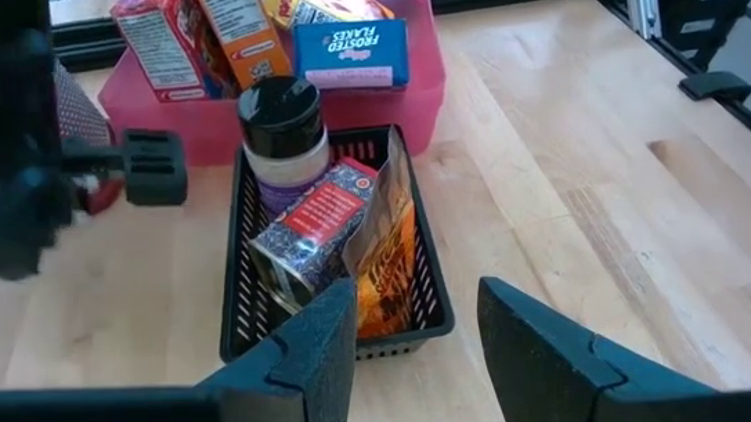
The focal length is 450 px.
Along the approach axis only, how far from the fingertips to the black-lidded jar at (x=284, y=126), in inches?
Estimated 5.1 inches.
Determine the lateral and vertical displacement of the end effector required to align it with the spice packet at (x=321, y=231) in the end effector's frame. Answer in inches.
To line the gripper up with the spice packet at (x=321, y=231) in its own frame, it should move 1.5 inches to the left and 1.3 inches down.
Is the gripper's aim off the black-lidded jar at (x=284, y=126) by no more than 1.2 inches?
no
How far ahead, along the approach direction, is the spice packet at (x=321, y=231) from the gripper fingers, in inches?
Around 4.7 inches to go.
